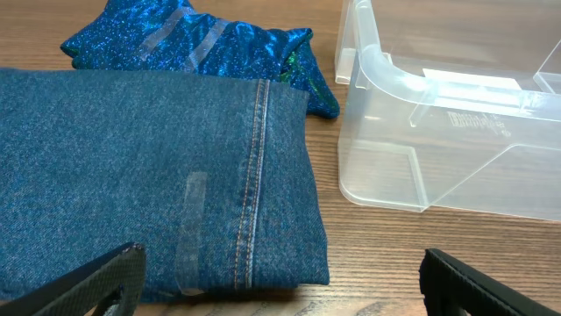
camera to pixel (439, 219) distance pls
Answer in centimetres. Around 24.1 centimetres.
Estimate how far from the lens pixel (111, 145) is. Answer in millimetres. Around 202 millimetres.
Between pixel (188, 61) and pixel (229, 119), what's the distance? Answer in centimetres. Around 11.9 centimetres.
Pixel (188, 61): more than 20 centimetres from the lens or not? Yes.
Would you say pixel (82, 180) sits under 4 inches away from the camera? No.
